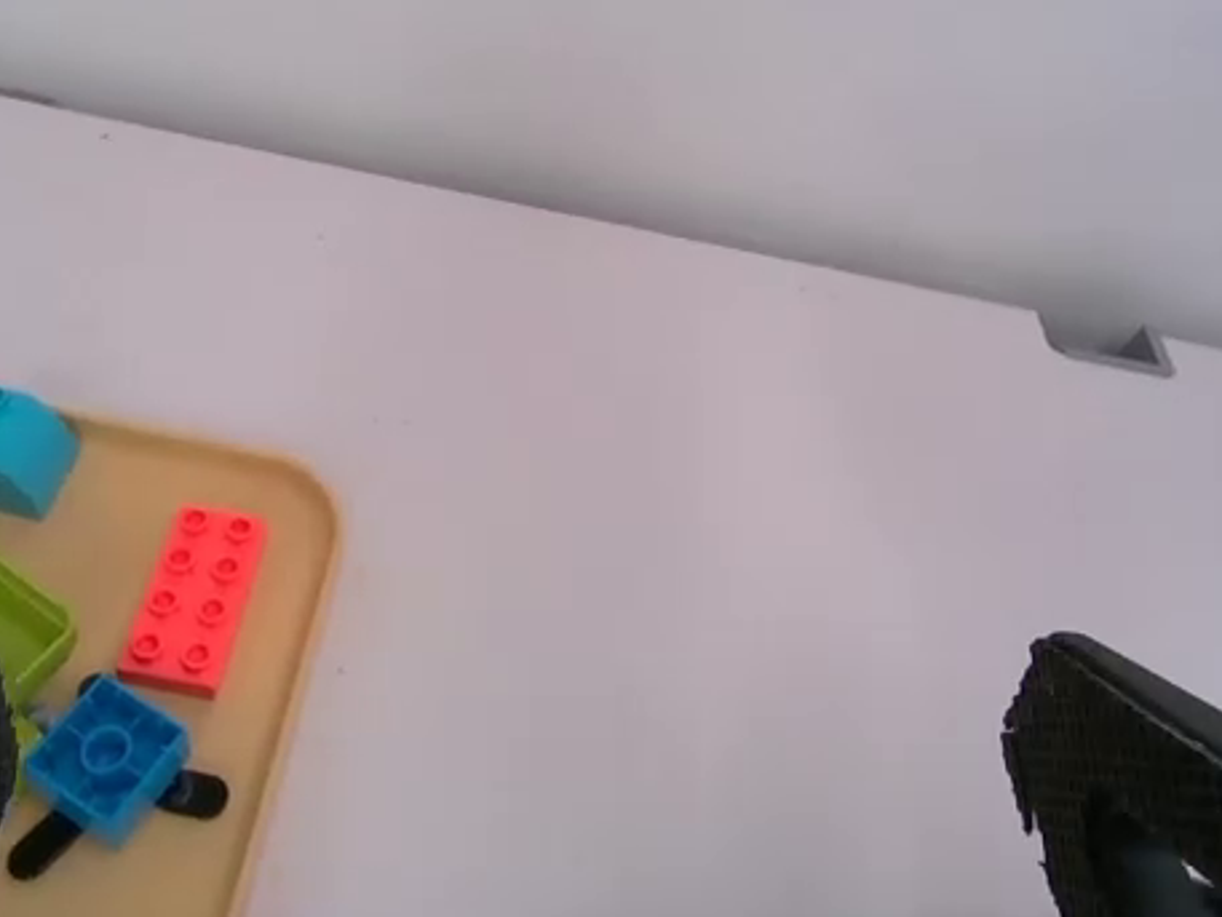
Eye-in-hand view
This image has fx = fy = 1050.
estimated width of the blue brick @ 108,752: 3.8 centimeters
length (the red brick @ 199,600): 6.3 centimeters
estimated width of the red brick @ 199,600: 3.2 centimeters
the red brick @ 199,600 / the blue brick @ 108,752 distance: 6.0 centimeters
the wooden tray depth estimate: 36.3 centimeters
